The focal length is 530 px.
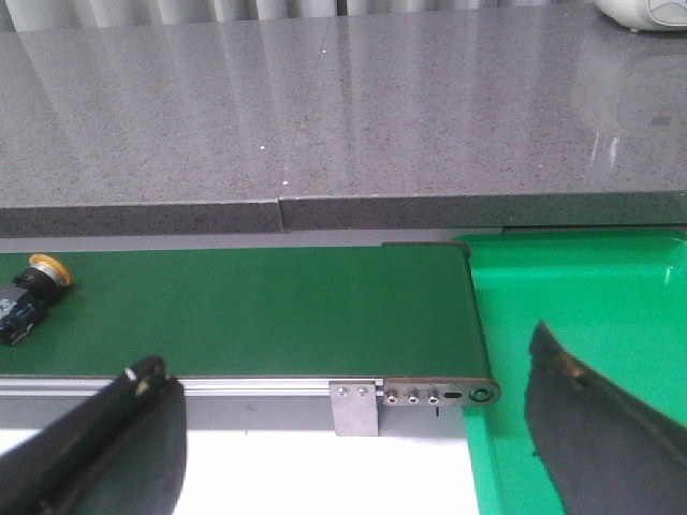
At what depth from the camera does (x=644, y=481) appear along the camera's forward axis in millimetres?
73

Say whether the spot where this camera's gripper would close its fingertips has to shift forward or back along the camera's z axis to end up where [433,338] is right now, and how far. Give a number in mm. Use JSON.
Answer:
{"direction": "forward", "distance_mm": 284}

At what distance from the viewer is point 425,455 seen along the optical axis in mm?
403

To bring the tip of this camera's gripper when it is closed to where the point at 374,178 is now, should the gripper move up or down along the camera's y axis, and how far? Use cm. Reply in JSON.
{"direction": "up", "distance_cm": 10.0}

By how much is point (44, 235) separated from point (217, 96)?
0.992ft

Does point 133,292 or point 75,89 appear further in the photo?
point 75,89

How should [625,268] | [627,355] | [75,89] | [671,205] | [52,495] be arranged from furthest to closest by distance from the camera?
[75,89] → [625,268] → [671,205] → [627,355] → [52,495]

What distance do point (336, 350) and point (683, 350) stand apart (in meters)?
0.305

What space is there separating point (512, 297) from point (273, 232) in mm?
249

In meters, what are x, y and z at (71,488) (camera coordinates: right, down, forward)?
(-0.037, 0.034, 0.074)

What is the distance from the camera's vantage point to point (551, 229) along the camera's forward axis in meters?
0.535

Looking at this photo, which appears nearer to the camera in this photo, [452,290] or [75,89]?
[452,290]

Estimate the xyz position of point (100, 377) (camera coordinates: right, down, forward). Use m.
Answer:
(-0.178, 0.098, 0.396)

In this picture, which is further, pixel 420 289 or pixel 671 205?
pixel 671 205

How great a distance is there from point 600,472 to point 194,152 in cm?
58.3

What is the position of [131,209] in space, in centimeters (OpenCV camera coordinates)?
(-21.0, -3.6, 53.4)

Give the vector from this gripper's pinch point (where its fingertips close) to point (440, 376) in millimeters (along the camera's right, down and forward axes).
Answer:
(68, 60, 257)

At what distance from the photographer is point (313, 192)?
525 mm

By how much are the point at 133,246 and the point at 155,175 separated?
0.262 ft

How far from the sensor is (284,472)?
0.402 metres

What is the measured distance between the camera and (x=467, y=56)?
79.8 centimetres

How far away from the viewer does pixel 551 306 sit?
0.511 metres

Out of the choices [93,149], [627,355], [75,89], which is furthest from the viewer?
[75,89]

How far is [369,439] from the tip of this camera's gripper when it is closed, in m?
0.323

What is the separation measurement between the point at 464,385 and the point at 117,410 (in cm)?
31.5

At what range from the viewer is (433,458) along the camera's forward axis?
40.0cm

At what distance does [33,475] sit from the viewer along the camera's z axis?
0.232 ft
